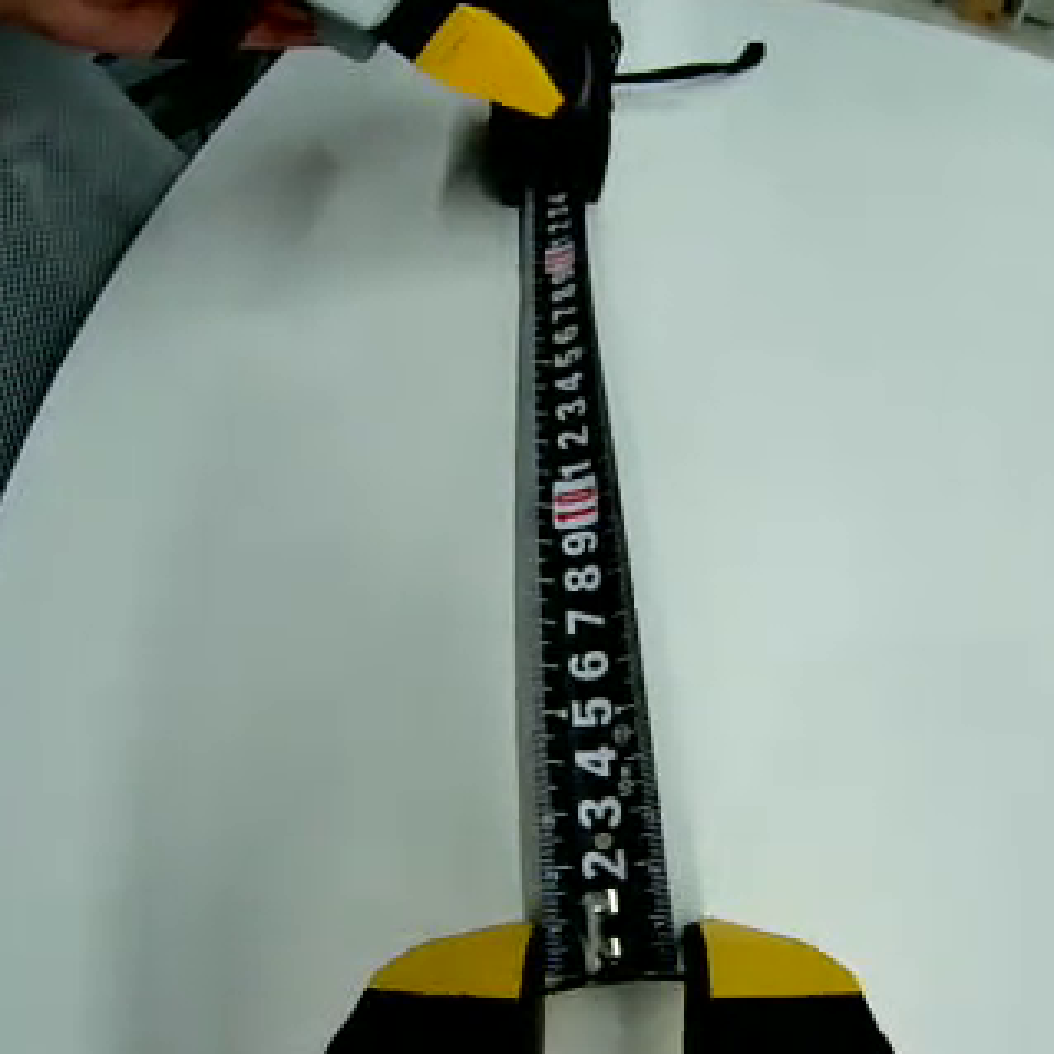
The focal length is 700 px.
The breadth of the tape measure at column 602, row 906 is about 2.4 cm.
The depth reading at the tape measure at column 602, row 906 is 11.3 cm.
